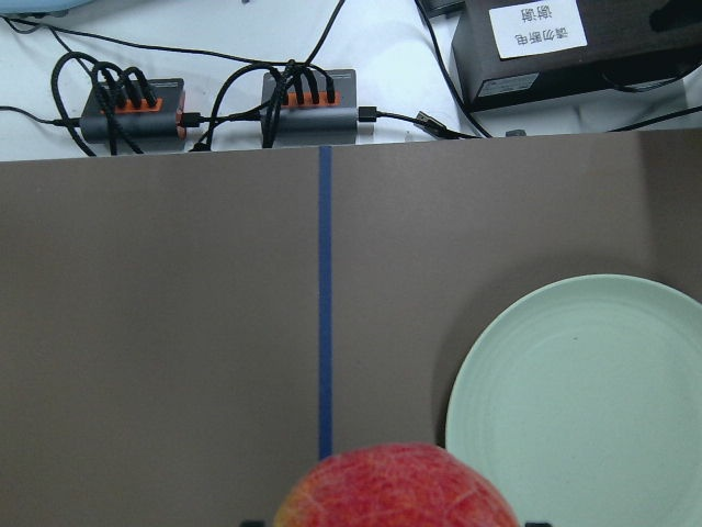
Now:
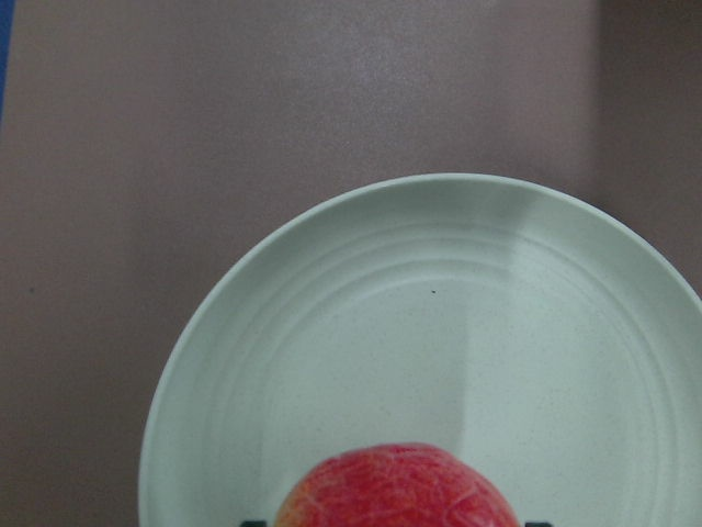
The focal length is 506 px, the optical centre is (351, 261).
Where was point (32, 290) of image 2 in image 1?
[352, 360]
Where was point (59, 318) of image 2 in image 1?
[368, 374]
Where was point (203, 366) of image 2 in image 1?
[462, 391]
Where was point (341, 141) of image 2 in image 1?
[507, 258]
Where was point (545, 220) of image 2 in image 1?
[634, 292]
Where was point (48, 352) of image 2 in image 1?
[365, 394]
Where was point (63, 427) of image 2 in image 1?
[378, 435]
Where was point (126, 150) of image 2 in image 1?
[391, 278]
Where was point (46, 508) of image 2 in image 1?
hidden
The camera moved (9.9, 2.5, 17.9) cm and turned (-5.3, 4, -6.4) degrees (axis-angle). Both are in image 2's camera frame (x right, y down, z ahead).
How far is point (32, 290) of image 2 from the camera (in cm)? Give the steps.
In image 1: (352, 360)
Lens distortion: small
Corrected for the turn = (352, 360) rotated by (5.3, -4, 6.4) degrees = (309, 310)
Parallax in x = 309 - 32 = 277 px
Pixels from centre = 309 - 351 = -42 px
Depth = (focal length * move right - pixels from centre * move ahead) / parallax = (506 * 9.9 - (-42) * 17.9) / 277 = (5009.4 - (-751.8)) / 277 = 5761.2 / 277 = 20.8 cm
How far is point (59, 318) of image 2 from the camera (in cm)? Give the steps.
In image 1: (368, 374)
Lens distortion: small
Corrected for the turn = (368, 374) rotated by (5.3, -4, 6.4) degrees = (323, 325)
Parallax in x = 323 - 59 = 264 px
Pixels from centre = 323 - 351 = -28 px
Depth = (focal length * move right - pixels from centre * move ahead) / parallax = (506 * 9.9 - (-28) * 17.9) / 264 = (5009.4 - (-501.2)) / 264 = 5510.6 / 264 = 20.9 cm
